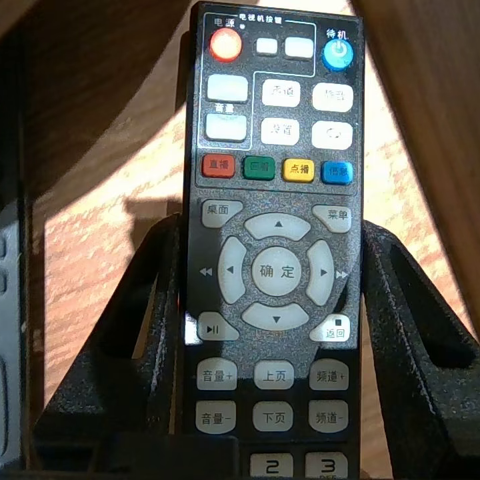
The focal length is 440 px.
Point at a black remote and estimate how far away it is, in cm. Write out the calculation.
Pixel: (273, 191)
Edge pixels: (184, 239), (360, 241)
Size in the image = sqrt((360 - 184)^2 + (241 - 239)^2) = 176 px
Actual size ≈ 3.6 cm
Distance from the camera = focal length * actual size / size in the image = 440 * 3.6 / 176 = 9.0 cm
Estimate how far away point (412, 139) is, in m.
0.13
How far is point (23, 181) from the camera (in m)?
0.13
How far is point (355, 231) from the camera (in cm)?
9.1
